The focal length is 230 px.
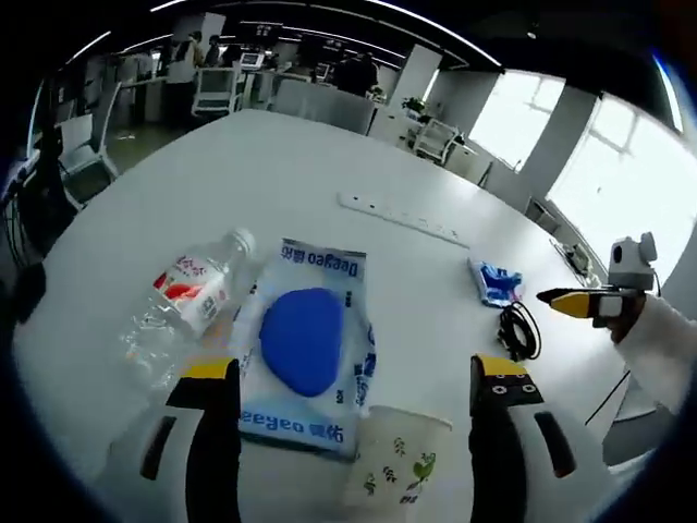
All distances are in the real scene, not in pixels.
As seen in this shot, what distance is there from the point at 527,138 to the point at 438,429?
11.990ft

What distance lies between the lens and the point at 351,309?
233 millimetres

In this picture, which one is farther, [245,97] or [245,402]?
[245,97]

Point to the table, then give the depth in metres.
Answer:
(272, 165), 0.415 metres

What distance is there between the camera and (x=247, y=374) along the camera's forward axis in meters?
0.150

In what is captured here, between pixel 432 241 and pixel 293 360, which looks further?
pixel 432 241

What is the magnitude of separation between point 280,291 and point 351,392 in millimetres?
117

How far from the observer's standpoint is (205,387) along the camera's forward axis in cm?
6.8

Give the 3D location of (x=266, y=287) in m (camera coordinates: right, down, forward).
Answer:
(-0.088, 0.028, 0.212)

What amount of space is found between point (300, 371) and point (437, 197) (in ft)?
1.857

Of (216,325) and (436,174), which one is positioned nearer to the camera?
(216,325)

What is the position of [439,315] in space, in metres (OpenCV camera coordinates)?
(0.110, 0.075, 0.283)

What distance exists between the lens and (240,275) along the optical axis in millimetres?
223

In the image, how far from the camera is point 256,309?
19.2 centimetres

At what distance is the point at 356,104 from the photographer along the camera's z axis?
856 mm

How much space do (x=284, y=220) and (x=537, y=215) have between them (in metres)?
2.312

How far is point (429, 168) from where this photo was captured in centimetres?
81.7

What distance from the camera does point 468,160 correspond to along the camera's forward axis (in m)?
2.837
